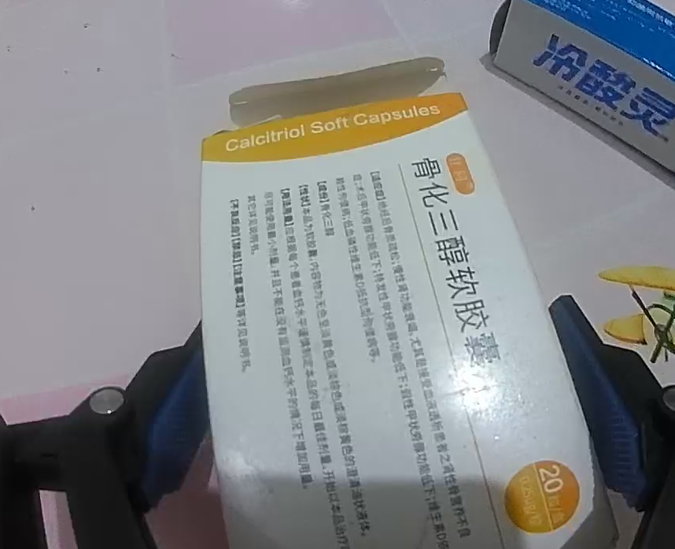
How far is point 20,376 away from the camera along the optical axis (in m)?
0.125

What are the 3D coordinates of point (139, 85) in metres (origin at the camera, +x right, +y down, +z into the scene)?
(-0.081, -0.070, 0.170)

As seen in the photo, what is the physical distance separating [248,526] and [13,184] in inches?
5.87

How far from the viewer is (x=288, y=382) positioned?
0.308ft

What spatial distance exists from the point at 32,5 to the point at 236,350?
23.8cm

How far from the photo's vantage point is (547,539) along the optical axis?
74 millimetres

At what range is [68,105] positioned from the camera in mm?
167

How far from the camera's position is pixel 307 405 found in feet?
0.299

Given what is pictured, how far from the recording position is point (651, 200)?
143mm

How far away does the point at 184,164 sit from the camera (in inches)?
6.07

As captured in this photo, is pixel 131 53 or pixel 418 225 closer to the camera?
pixel 418 225

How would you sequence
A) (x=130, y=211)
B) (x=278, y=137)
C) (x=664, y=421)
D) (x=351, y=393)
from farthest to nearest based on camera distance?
(x=130, y=211)
(x=278, y=137)
(x=351, y=393)
(x=664, y=421)

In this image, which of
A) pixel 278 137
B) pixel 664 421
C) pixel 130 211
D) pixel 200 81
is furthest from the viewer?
pixel 200 81

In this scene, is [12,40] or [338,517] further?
[12,40]

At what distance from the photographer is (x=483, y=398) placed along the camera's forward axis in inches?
3.47

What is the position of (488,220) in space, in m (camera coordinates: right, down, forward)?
(0.034, -0.012, 0.104)

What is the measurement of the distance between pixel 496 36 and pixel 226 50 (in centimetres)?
10.8

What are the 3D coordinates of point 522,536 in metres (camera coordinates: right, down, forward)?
(0.031, 0.050, 0.075)

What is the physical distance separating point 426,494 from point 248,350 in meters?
0.045

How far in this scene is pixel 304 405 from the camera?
3.60 inches

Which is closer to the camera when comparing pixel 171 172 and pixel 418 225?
pixel 418 225

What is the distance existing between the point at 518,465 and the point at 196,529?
82mm

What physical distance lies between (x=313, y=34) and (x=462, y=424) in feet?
0.523
